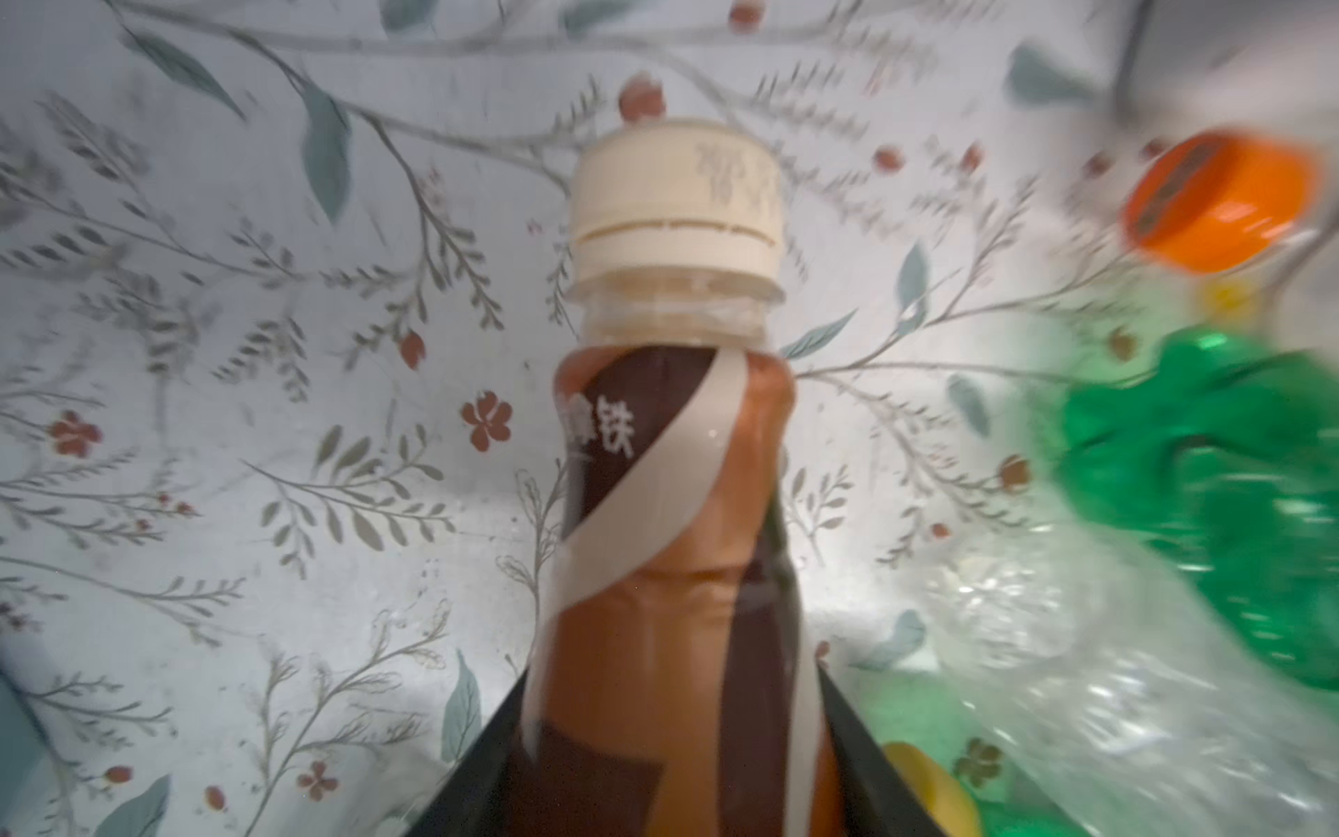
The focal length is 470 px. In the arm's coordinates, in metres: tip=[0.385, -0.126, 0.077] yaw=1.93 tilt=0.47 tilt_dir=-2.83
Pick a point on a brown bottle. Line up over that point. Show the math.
Brown bottle: at (671, 739)
Spot straight below the gripper: (660, 585)
Offset right in the image ≈ -0.001 m
Offset up in the image ≈ 0.015 m (measured in the arm's xy plane; from this camera angle, the point appears below the landing spot)
Image right, in the arm's axes = (cos(yaw), sin(yaw)) = (cos(1.93), sin(1.93)) = (-0.352, 0.936)
Image up, in the arm's axes = (-sin(yaw), cos(yaw)) = (-0.936, -0.352)
Move = offset right × image right + offset up × image up = -0.001 × (-0.352, 0.936) + 0.015 × (-0.936, -0.352) = (-0.014, -0.006) m
Target = tip + move = (0.385, -0.126) + (-0.014, -0.006) = (0.371, -0.132) m
Distance to move = √((-0.014)² + (-0.006)²) = 0.015 m
Lined up already (within 0.02 m)? 0.015 < 0.02, so yes
